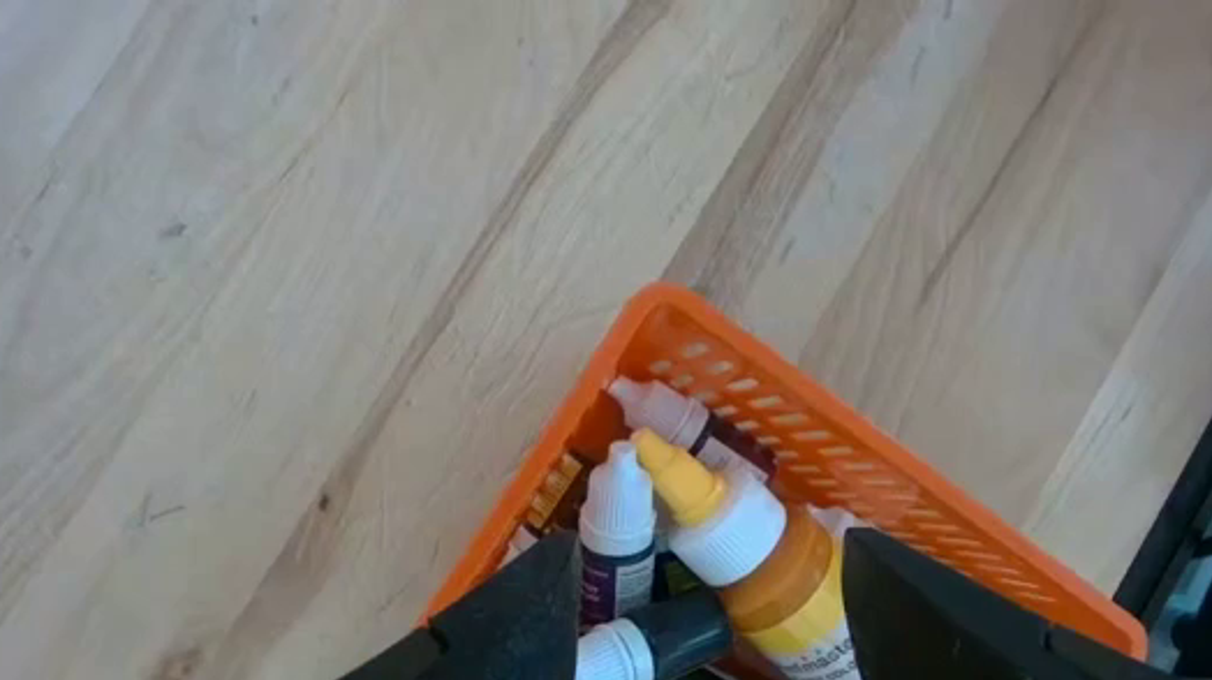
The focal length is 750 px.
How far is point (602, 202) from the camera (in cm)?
20.3
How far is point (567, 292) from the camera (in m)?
0.202
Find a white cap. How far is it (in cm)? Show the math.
Pixel: (618, 512)
Opposite edges: (617, 442), (617, 553)
Size in the image = 553 - 442 = 111 px
Real size ≈ 2.5 cm
Depth = focal length · real size / size in the image = 750 · 2.5 / 111 = 16.9 cm
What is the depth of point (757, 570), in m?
0.174
